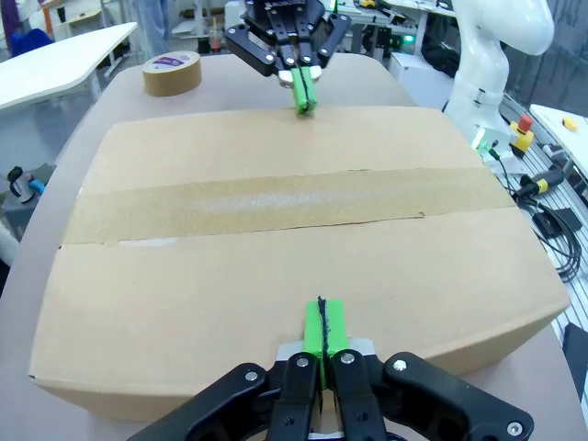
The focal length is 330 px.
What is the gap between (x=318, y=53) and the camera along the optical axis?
0.28 meters

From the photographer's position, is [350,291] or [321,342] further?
[350,291]

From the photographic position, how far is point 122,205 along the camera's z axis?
0.21 metres

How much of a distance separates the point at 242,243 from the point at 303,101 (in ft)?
0.49

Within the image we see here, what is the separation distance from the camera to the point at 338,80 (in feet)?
1.93

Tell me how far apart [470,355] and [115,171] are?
28.6cm

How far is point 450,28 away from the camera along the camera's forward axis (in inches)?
76.93

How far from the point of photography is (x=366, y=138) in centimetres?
27.2

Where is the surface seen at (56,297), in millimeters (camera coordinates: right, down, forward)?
(-141, 43, 160)

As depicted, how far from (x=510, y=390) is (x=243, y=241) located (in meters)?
0.27

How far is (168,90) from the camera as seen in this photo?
20.89 inches

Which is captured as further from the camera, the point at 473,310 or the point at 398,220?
the point at 398,220

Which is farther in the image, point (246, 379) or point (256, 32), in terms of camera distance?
point (256, 32)

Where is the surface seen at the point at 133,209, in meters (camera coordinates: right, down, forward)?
(-0.108, -0.011, 0.208)

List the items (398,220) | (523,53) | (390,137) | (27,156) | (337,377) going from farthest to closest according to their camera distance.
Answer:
(523,53) > (27,156) > (390,137) > (398,220) > (337,377)

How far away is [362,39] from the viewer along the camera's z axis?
2.01 m

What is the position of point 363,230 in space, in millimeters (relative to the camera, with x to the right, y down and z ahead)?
(44, 3, 205)

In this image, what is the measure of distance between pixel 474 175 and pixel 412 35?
2.38 meters

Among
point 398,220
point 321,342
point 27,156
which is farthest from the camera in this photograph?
point 27,156

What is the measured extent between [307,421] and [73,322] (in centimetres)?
14.9

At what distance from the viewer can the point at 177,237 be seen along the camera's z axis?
19.4cm

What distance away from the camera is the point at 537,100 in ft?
8.24

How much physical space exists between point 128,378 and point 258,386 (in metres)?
0.09
